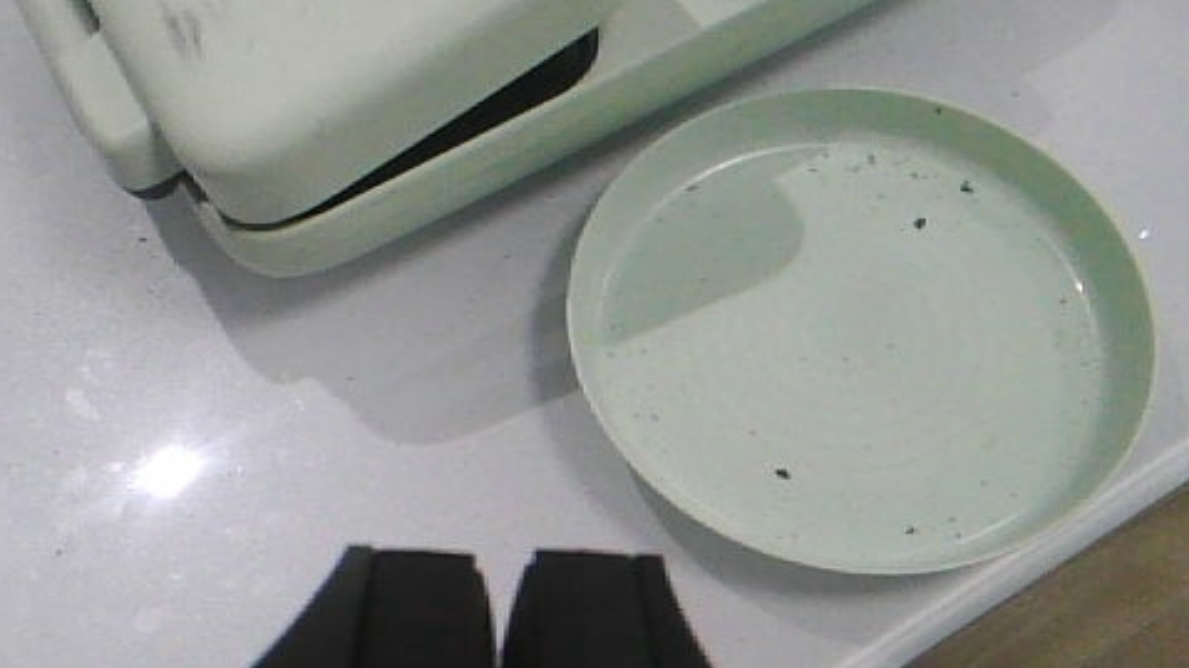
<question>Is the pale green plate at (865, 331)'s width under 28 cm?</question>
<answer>Yes.</answer>
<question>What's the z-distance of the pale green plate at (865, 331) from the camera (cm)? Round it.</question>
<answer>About 41 cm.</answer>
